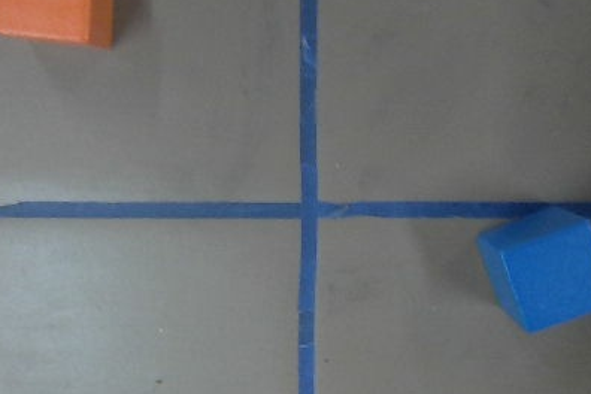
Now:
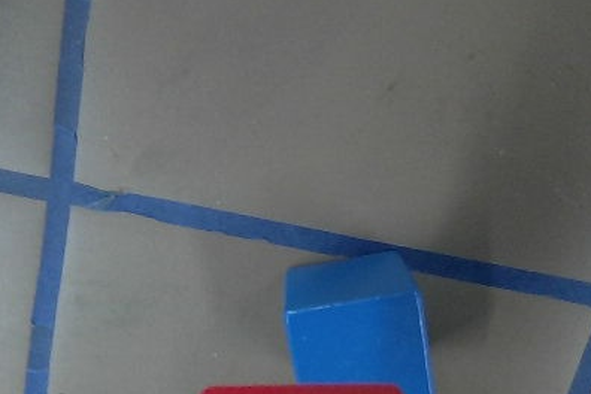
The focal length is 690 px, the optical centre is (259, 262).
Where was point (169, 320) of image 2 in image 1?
[396, 288]
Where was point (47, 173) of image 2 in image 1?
[299, 199]
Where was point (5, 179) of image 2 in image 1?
[270, 209]
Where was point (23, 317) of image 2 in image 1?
[291, 306]
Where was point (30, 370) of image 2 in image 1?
[300, 346]
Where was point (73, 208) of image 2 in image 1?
[320, 220]
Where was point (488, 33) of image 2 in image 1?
[589, 45]
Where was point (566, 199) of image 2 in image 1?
out of view
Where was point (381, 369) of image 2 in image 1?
[574, 277]
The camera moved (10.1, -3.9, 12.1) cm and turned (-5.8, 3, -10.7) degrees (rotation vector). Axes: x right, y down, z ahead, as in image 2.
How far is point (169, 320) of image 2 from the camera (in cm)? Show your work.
Same point in image 1: (396, 288)
Lens distortion: small
With the camera's turn undone = (396, 288) rotated by (5.8, -3, 10.7) degrees = (358, 240)
Disparity in x = 358 − 169 = 189 px
Pixels from centre = 358 − 259 = 99 px
Depth = (focal length × move right − pixels from centre × move ahead) / disparity = (690 × 10.1 − 99 × 12.1) / 189 = (6969 − 1197.9) / 189 = 5771.1 / 189 = 30.5 cm
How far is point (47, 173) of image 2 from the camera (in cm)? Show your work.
Same point in image 1: (299, 199)
Lens distortion: small
With the camera's turn undone = (299, 199) rotated by (5.8, -3, 10.7) degrees = (281, 134)
Disparity in x = 281 − 47 = 234 px
Pixels from centre = 281 − 259 = 22 px
Depth = (focal length × move right − pixels from centre × move ahead) / disparity = (690 × 10.1 − 22 × 12.1) / 234 = (6969 − 266.2) / 234 = 6702.8 / 234 = 28.6 cm
